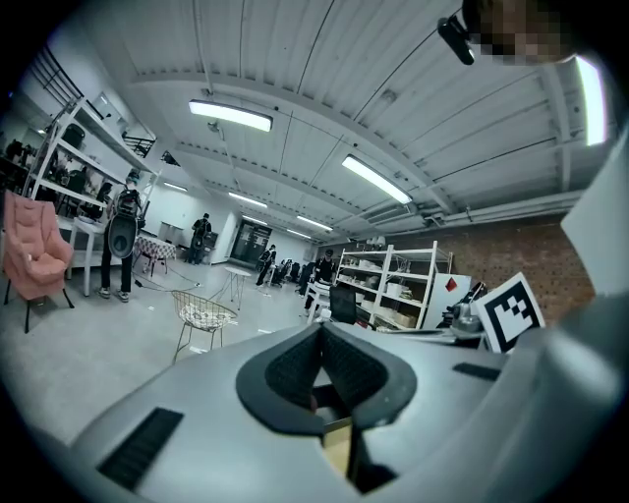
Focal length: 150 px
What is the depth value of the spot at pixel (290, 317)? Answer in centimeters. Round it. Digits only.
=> 280
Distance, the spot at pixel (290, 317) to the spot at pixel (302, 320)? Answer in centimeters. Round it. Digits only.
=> 25
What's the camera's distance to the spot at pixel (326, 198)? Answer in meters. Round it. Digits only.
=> 3.42
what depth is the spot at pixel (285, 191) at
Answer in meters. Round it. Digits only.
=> 3.79
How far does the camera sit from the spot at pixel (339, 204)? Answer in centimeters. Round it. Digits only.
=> 352
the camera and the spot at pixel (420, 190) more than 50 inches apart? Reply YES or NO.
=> YES
